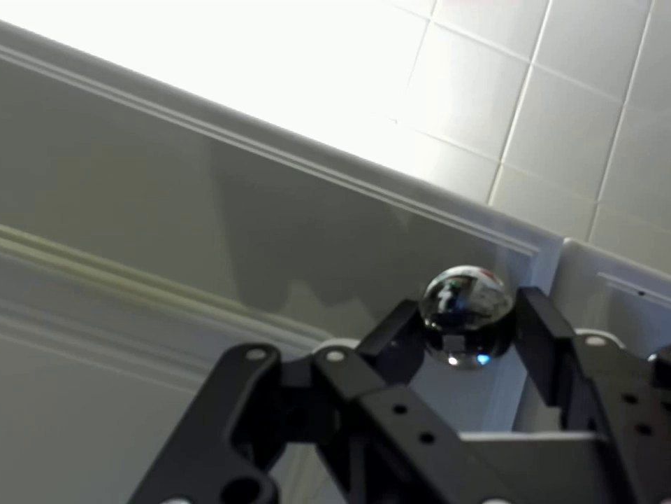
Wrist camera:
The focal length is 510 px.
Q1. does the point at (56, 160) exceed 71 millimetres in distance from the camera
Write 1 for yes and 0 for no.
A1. 1

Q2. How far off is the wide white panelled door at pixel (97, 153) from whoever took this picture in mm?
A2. 157

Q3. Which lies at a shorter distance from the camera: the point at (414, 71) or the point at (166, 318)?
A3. point at (166, 318)

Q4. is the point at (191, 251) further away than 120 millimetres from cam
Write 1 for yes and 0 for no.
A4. 1

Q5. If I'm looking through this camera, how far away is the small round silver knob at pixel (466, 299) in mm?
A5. 152

